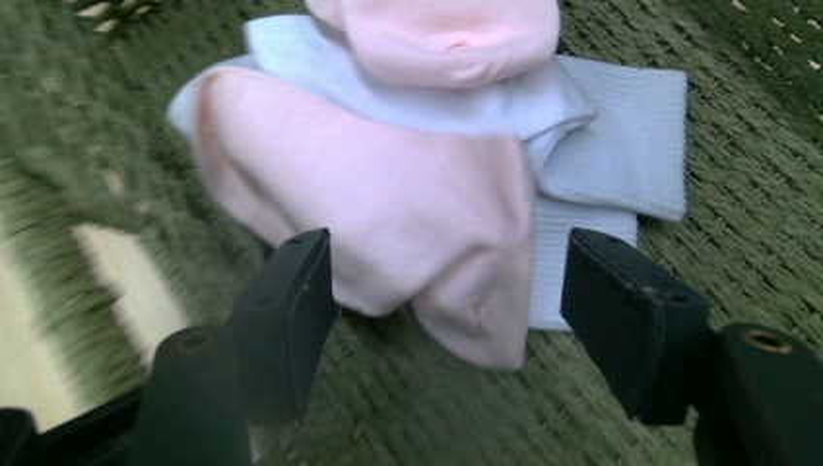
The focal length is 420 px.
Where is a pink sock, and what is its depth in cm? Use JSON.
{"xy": [427, 43], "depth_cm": 15.9}
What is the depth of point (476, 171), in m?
0.15
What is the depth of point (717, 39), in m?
0.20
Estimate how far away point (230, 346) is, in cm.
6.5
